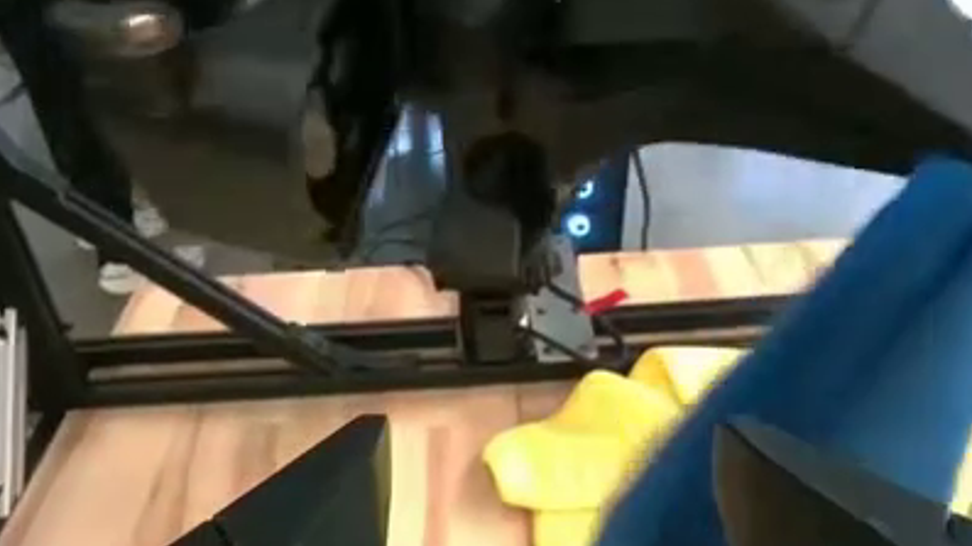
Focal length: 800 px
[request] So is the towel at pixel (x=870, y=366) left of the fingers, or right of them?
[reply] right
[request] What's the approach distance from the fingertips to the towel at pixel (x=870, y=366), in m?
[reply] ~0.02 metres
